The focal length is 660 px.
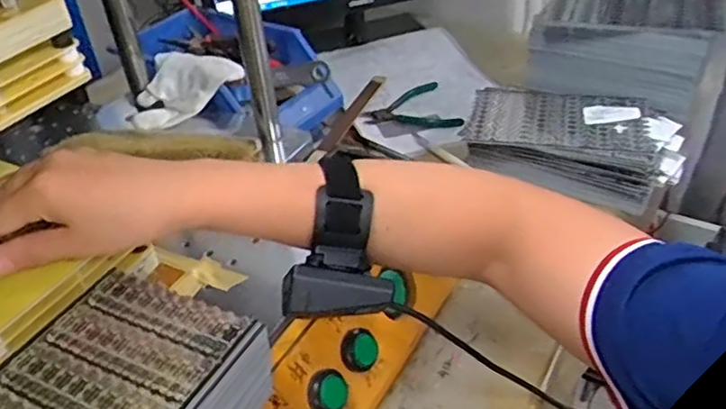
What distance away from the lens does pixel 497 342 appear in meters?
0.561

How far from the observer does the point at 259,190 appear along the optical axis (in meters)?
0.411

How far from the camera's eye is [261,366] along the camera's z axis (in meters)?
0.406

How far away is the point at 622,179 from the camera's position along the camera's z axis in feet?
2.163

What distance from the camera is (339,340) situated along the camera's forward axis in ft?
1.620

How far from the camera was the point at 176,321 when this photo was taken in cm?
39.4

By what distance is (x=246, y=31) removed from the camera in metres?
0.624

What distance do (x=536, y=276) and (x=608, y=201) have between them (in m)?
0.297

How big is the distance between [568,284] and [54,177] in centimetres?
31.9

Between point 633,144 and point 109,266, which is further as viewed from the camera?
point 633,144

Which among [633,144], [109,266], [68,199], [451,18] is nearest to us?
[68,199]

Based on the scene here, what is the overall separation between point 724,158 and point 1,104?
1385 millimetres

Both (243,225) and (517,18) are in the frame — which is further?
(517,18)

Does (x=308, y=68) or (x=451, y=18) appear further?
(x=451, y=18)

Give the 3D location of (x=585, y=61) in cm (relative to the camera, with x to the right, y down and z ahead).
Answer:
(26.3, -16.9, 77.8)

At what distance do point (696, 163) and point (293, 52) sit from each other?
3.126 ft

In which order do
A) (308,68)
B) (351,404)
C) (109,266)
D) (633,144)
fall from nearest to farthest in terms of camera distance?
(109,266), (351,404), (633,144), (308,68)

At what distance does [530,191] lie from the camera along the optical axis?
428 mm

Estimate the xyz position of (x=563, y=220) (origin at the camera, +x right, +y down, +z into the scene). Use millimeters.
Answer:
(126, 10, 412)

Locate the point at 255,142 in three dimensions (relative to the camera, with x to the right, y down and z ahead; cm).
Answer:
(-10.7, -6.1, 65.2)

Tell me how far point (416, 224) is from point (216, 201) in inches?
4.95

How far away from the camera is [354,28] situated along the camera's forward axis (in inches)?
39.81

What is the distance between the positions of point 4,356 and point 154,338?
0.296ft
